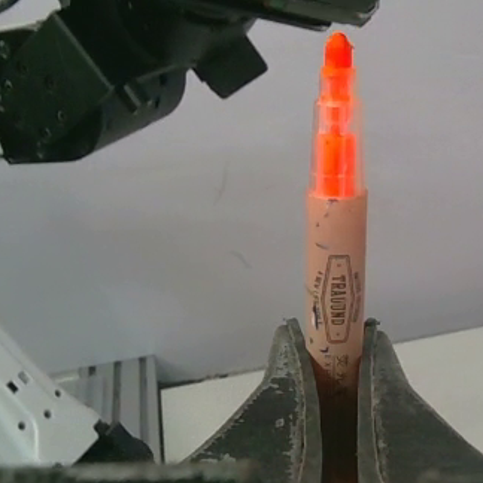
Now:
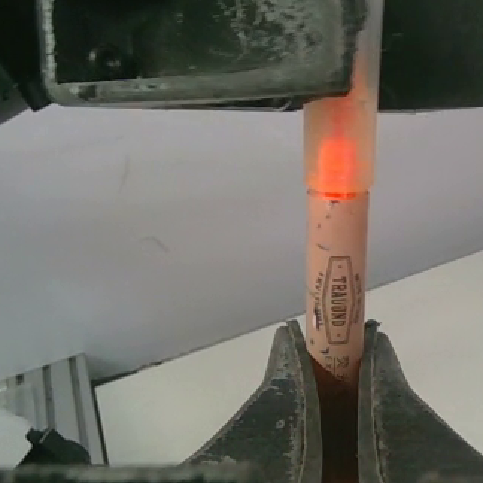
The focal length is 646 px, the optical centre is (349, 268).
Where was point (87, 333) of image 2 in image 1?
[159, 337]
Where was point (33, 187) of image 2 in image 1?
[134, 190]
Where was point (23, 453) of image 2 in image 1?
[89, 443]
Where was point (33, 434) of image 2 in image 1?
[100, 425]
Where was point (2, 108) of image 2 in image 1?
moved
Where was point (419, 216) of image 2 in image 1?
out of view
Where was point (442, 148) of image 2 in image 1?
out of view
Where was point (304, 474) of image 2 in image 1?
on the gripper
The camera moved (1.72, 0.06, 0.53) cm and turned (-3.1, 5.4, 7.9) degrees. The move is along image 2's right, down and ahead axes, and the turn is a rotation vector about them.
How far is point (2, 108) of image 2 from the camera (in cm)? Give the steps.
In image 1: it moved, so can't triangulate
Depth by eye ≈ 24.0 cm
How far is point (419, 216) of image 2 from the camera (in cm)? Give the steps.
In image 1: out of view, so can't triangulate
Depth by eye ≈ 88.7 cm
